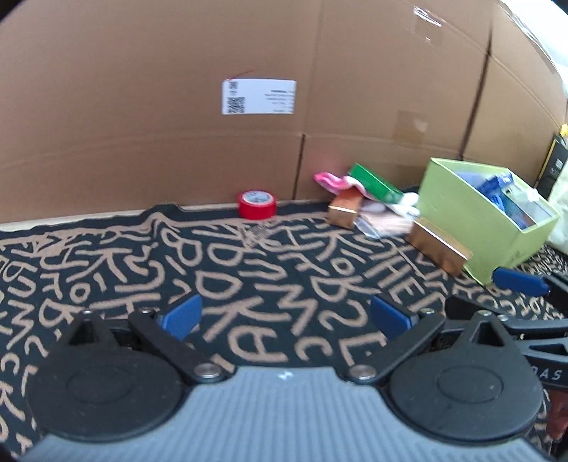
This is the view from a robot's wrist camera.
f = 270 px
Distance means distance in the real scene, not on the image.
distance from point (x=326, y=86) to point (x=110, y=335) - 12.3 in
point (x=326, y=86) depth - 10.9 in
line length point (x=217, y=216) to point (x=262, y=87) - 6.1 in
point (x=110, y=335) distance from viewpoint - 2.7 in
